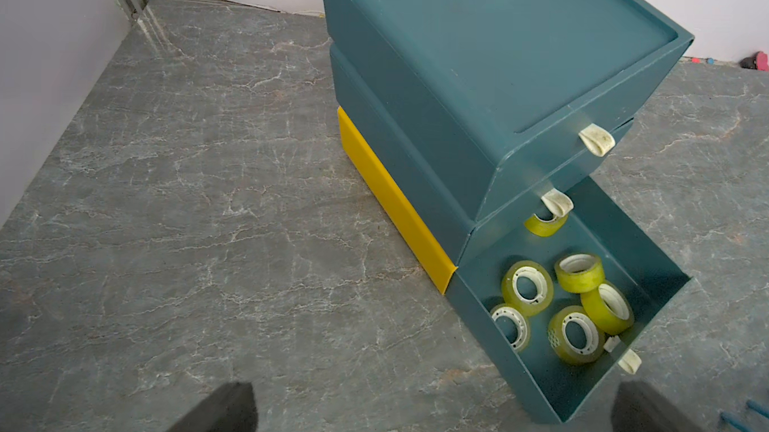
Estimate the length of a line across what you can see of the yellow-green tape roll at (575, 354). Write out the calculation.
Physical size ≈ 4.7 cm
Edges: (554, 351), (593, 324)
Size in the image = √((593 - 554)² + (351 - 324)²) = 47 px
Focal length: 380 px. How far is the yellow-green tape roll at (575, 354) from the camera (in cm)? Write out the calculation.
Distance = focal length · physical size / size in the image = 380 · 4.7 / 47 = 38.0 cm
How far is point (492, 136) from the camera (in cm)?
20.0
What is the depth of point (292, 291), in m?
0.371
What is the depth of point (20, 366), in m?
0.318
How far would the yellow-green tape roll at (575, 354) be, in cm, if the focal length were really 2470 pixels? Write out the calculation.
Distance = focal length · physical size / size in the image = 2470 · 4.7 / 47 = 247.0 cm
